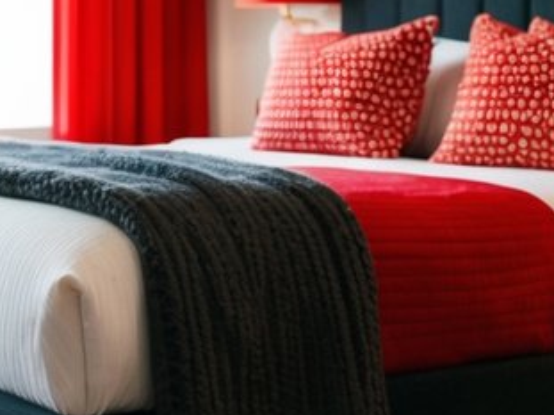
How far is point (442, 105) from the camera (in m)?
4.359
